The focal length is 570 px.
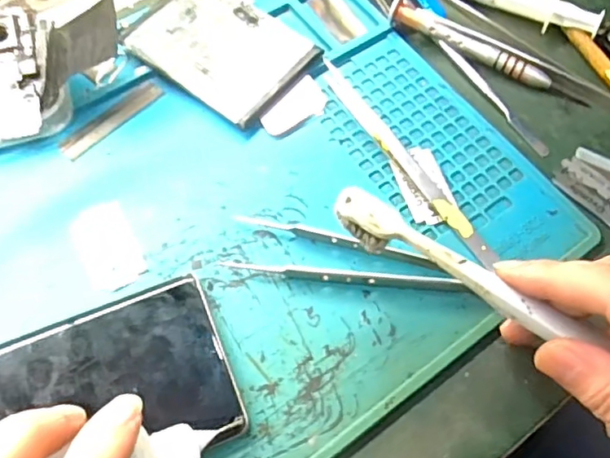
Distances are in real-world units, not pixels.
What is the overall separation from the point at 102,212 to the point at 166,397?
0.312 ft

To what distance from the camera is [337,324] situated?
0.24 meters

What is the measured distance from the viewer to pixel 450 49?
0.31 m

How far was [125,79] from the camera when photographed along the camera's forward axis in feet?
1.01

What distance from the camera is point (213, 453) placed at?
0.733 ft

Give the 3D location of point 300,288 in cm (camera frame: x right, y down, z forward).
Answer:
(-0.2, 2.6, 25.2)

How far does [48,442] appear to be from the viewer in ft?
0.58

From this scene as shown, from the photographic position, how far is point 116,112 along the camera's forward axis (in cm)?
30.0

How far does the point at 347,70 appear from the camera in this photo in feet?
1.00

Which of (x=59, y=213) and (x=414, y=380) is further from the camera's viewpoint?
(x=59, y=213)

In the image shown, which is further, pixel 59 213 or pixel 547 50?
pixel 547 50

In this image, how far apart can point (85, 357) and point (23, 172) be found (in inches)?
3.98

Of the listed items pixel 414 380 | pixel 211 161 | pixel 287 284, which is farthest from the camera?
pixel 211 161

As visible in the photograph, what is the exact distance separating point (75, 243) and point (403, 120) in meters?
0.17

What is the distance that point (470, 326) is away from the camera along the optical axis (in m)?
0.24

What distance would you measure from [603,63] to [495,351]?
0.573ft

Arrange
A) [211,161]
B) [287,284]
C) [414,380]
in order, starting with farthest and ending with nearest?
[211,161] > [287,284] > [414,380]

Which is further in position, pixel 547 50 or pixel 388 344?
pixel 547 50

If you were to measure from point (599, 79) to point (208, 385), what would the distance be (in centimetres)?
25.4

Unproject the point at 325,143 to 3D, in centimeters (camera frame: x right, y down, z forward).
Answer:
(1.1, -4.2, 28.7)

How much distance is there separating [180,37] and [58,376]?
178mm

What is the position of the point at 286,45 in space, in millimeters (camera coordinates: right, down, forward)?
(-9, -95, 303)

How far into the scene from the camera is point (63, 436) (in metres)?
0.18
